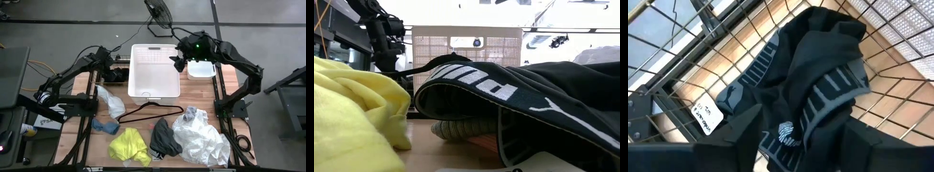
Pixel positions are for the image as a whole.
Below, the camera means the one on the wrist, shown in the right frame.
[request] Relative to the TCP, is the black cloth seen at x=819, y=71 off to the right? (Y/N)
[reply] Y
